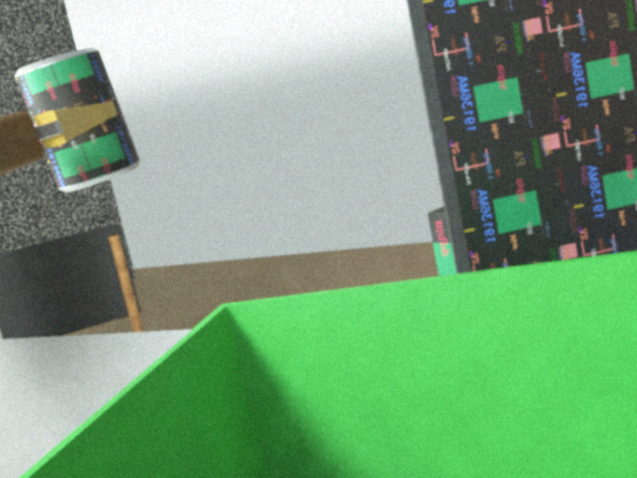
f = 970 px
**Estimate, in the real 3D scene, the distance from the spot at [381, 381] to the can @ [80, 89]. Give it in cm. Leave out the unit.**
38.4

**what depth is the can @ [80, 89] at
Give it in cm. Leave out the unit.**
81.4

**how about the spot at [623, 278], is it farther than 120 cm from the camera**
No.

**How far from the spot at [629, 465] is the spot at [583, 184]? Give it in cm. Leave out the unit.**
19.4

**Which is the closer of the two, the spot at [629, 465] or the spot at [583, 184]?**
spot at [629, 465]

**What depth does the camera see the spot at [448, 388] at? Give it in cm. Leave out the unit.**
59.0

